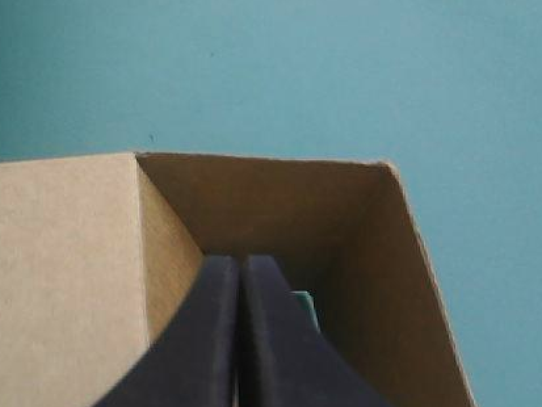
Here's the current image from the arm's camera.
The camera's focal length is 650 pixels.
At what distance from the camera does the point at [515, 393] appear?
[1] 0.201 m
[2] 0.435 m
[2] 0.435 m

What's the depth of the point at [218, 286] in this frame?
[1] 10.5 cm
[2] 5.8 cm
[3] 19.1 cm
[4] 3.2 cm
[1] 10.5 cm

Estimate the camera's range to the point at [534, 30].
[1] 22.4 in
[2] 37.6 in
[1] 22.4 in

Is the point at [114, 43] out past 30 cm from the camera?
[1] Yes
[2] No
[1] Yes

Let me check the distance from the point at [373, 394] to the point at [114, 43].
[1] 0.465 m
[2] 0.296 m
[1] 0.465 m

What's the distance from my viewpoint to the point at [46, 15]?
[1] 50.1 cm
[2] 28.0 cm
[1] 50.1 cm

